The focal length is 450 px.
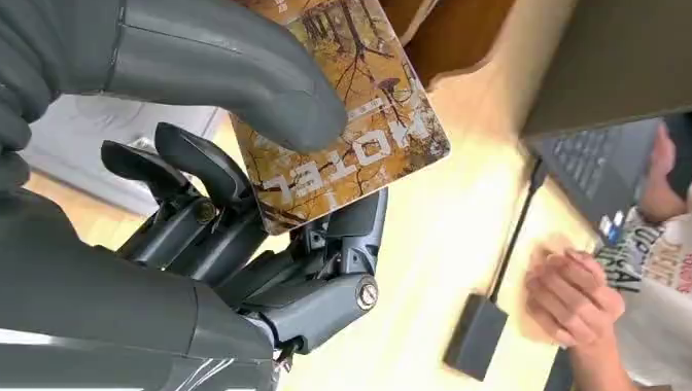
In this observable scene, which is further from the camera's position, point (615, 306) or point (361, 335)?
point (615, 306)

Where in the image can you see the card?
(353, 95)

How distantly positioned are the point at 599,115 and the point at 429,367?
25.3 centimetres

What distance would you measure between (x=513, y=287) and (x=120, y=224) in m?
0.38

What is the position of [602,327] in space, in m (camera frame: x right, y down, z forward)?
(0.260, 0.134, 0.454)

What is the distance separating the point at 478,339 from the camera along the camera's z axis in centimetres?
40.7

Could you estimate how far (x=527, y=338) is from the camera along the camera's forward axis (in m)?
0.49

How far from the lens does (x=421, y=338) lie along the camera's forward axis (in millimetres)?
383

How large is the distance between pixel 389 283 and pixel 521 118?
0.705ft

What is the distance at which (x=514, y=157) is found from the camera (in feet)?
1.43

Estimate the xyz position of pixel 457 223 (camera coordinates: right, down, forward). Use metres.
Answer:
(0.098, 0.025, 0.395)

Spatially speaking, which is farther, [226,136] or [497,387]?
[497,387]

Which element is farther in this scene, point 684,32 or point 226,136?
point 684,32

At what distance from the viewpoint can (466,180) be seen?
39.6cm

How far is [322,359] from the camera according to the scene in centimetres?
31.9

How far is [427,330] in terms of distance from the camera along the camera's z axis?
0.39 metres

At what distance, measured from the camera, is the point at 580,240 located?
532 millimetres

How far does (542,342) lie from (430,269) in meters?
0.22
